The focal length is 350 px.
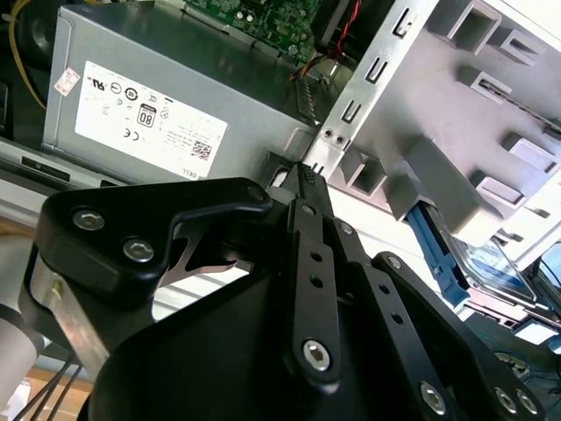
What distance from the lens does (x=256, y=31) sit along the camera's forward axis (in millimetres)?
291

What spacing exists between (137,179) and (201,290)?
28.2 centimetres

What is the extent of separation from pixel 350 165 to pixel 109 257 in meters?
0.299

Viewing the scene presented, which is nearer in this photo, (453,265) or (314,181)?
(314,181)

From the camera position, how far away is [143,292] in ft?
0.238

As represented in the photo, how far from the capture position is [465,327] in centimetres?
9.6

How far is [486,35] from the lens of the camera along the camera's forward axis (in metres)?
0.264

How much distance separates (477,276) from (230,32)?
28.7cm

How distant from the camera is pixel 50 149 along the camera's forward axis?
199mm

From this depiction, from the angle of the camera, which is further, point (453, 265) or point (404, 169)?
point (404, 169)

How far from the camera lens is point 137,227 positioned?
79mm

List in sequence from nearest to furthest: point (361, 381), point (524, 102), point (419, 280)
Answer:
1. point (361, 381)
2. point (419, 280)
3. point (524, 102)

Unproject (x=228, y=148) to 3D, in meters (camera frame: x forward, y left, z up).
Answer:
(0.198, 0.029, 0.034)

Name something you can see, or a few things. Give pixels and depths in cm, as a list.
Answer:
- disk (495, 267): 29.9 cm

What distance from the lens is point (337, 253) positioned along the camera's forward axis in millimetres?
111

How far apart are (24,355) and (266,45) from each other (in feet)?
1.379

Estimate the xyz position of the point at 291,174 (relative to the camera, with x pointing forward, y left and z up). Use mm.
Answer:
(159, -5, 15)

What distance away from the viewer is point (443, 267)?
0.279 meters
